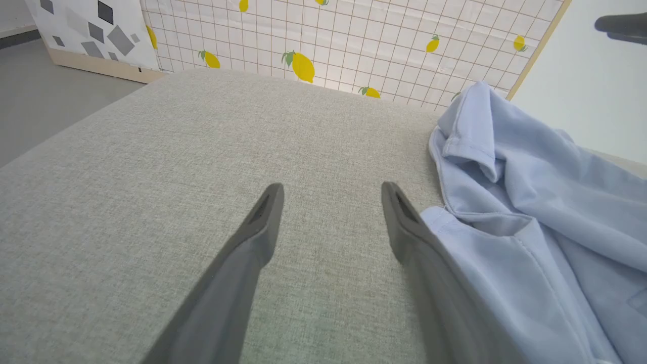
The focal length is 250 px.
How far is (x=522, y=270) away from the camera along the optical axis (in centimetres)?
13.0

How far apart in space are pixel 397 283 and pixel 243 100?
0.834ft

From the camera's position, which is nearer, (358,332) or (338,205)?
(358,332)

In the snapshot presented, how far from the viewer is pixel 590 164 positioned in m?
0.216

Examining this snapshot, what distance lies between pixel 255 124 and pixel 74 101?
104.9cm

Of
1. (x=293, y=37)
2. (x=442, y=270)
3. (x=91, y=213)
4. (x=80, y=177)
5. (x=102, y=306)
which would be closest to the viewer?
(x=442, y=270)

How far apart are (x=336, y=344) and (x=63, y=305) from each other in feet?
0.463

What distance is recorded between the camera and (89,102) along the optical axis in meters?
0.863

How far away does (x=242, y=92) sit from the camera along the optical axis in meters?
0.311

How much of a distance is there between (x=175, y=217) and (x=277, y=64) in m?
0.796

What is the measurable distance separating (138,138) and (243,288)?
0.222 m

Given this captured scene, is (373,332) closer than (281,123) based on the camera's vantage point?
Yes

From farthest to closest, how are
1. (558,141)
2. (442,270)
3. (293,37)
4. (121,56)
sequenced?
(121,56) → (293,37) → (558,141) → (442,270)

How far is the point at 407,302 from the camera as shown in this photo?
0.457 feet

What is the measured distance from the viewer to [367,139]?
0.257 m

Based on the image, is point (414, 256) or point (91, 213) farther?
point (91, 213)

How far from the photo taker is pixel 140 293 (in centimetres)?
12.6

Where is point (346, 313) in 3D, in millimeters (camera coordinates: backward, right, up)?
(-132, 13, -77)

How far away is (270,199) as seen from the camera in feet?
0.317

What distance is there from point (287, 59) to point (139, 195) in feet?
2.519

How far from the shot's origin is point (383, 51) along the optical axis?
2.510 ft

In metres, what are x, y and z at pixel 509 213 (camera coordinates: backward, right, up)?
(-0.160, 0.124, -0.028)

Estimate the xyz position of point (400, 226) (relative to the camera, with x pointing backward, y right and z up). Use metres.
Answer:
(-0.082, 0.026, -0.018)
